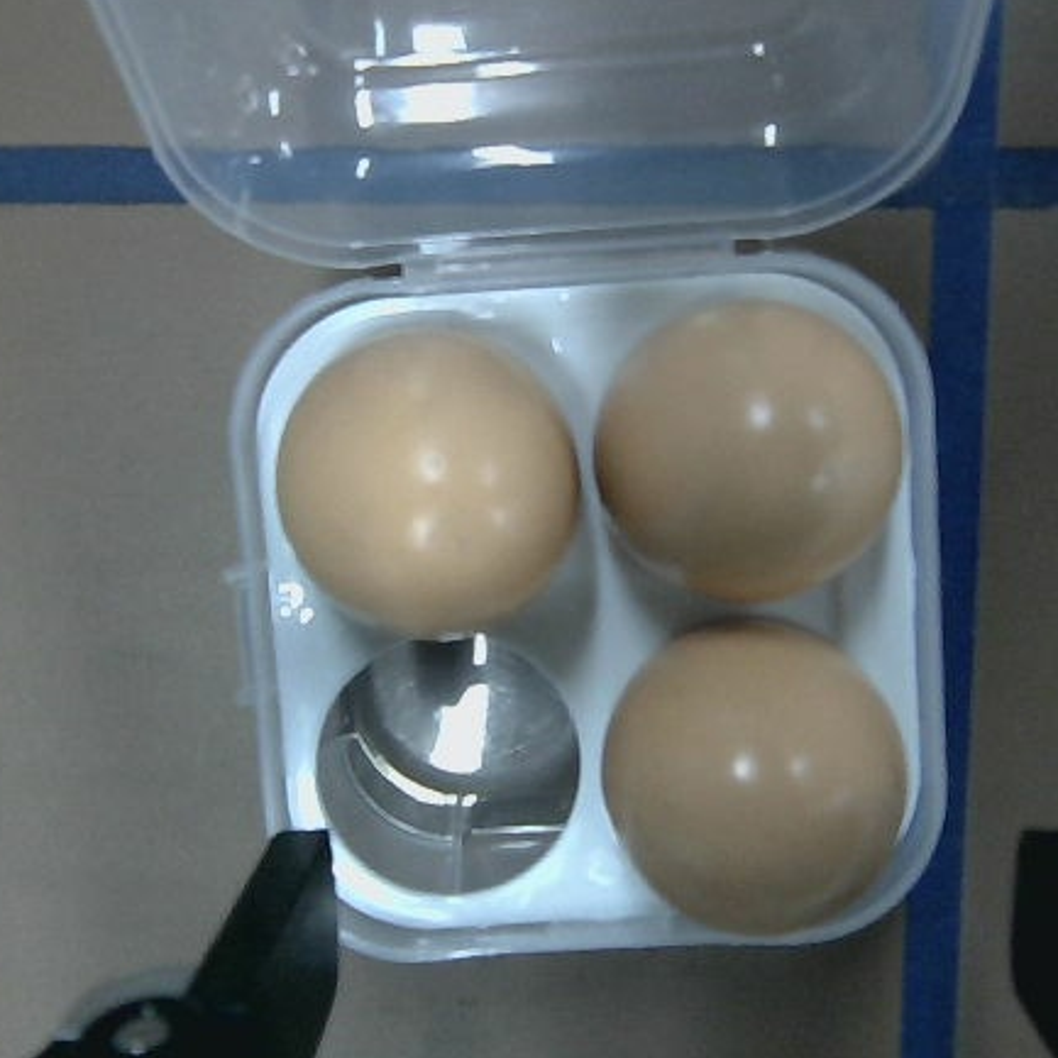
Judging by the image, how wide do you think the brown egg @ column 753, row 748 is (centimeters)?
Just about 4.1 cm.
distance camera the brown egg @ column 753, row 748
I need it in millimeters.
144 mm from the camera.
